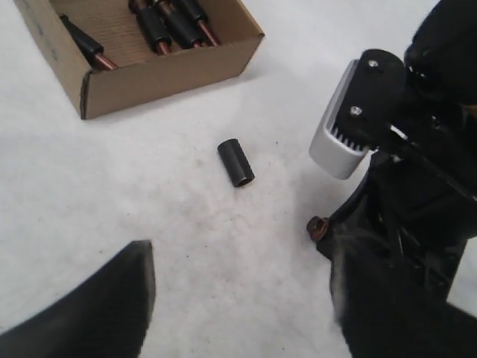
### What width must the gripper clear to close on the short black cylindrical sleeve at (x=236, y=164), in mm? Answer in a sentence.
The width across the short black cylindrical sleeve at (x=236, y=164) works out to 18 mm.

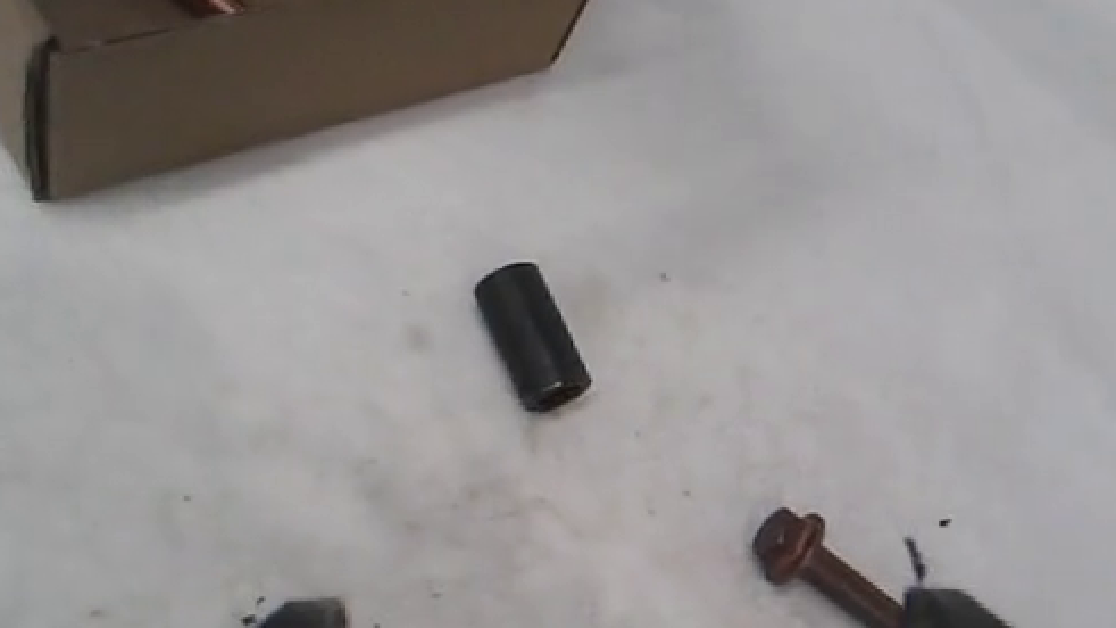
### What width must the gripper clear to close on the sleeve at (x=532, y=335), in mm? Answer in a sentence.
The width across the sleeve at (x=532, y=335) works out to 18 mm.

